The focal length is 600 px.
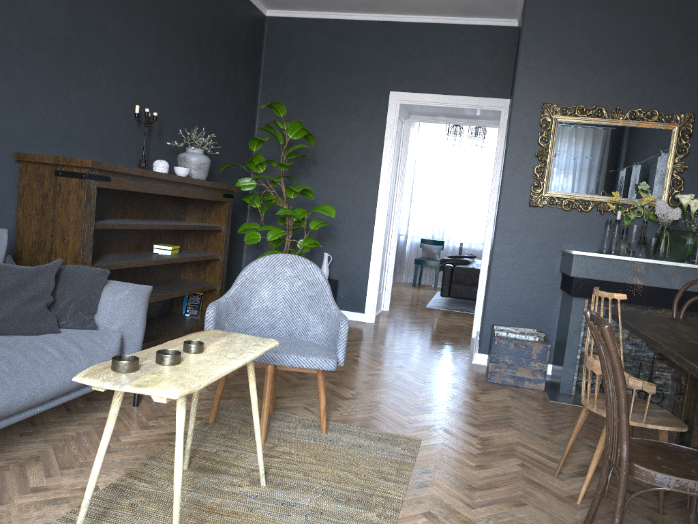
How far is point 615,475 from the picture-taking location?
8.99ft

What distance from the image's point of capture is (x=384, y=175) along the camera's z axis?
5.93 m

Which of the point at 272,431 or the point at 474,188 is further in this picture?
the point at 474,188

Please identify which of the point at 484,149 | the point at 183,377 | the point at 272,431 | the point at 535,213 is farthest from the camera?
the point at 484,149

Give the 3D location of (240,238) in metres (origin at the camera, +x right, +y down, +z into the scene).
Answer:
(-1.11, -0.34, 6.23)

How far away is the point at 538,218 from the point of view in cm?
459

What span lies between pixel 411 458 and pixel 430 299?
232 inches

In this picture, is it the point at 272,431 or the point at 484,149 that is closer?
the point at 272,431

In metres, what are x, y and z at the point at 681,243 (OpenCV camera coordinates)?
(2.27, -0.19, 4.11)

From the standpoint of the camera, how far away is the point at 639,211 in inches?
172

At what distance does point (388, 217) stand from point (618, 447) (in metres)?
4.94

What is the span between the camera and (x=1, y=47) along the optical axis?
2.98 meters

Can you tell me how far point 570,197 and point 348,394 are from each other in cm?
229

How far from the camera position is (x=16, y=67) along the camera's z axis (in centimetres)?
309

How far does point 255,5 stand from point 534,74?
2.86m

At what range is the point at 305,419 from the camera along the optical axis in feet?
9.90

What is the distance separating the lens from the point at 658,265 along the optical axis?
3871 millimetres

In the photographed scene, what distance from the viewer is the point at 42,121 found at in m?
3.32

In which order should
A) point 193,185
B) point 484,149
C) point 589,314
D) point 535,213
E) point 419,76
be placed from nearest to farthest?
point 589,314 < point 193,185 < point 535,213 < point 419,76 < point 484,149

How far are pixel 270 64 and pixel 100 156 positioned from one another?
280 centimetres

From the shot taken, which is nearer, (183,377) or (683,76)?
(183,377)

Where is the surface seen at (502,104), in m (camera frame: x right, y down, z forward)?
(1.43, -1.56, 5.65)

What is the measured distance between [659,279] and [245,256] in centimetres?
396
